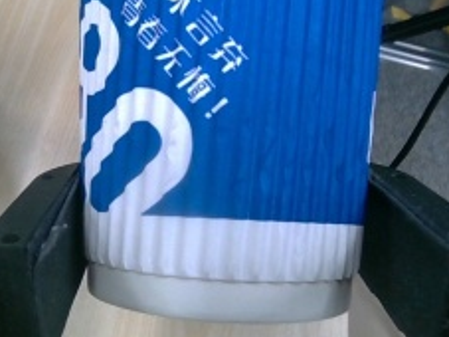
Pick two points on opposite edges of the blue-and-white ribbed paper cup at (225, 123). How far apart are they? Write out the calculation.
Actual span ≈ 5.2 cm
Edges: (82, 123), (370, 123)
Apparent span = 370 - 82 = 288 px
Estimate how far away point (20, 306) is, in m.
0.067
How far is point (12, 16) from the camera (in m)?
0.256
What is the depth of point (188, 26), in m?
0.068
